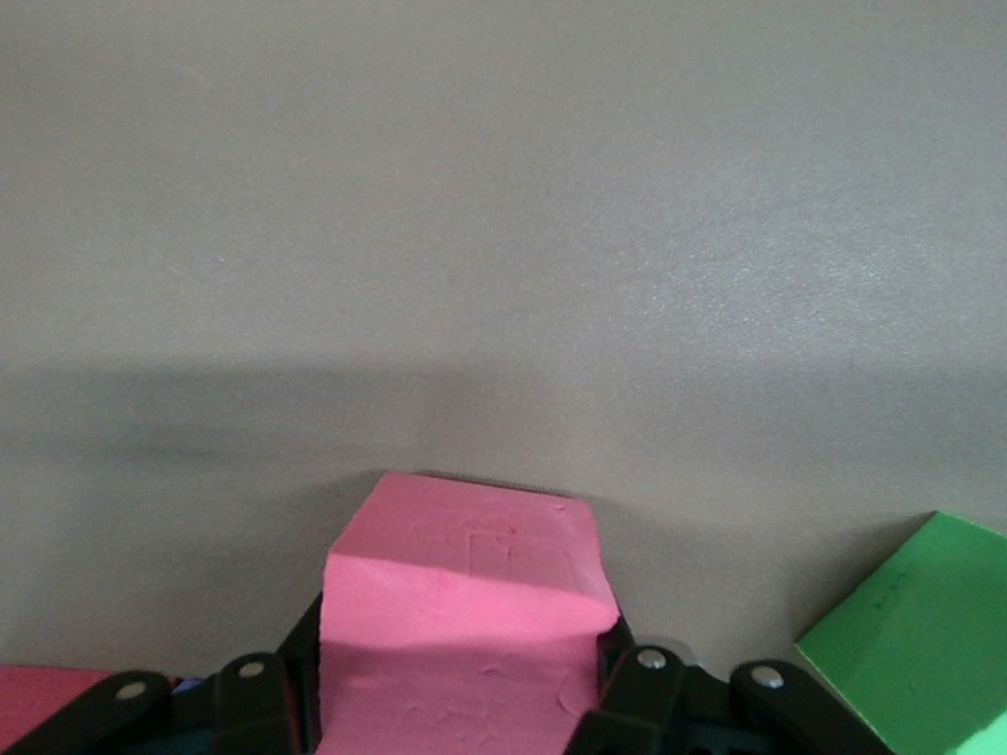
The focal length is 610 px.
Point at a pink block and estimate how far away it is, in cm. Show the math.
Position in the image: (469, 604)
Opposite edges: (323, 613), (614, 620)
Size in the image = √((614 - 323)² + (620 - 613)²) = 291 px
Physical size ≈ 5.9 cm
Distance = focal length × physical size / size in the image = 610 × 5.9 / 291 = 12.4 cm
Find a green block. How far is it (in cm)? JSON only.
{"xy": [910, 648], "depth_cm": 15.6}
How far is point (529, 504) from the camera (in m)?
0.173
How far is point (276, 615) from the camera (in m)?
0.193
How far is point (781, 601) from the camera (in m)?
0.188
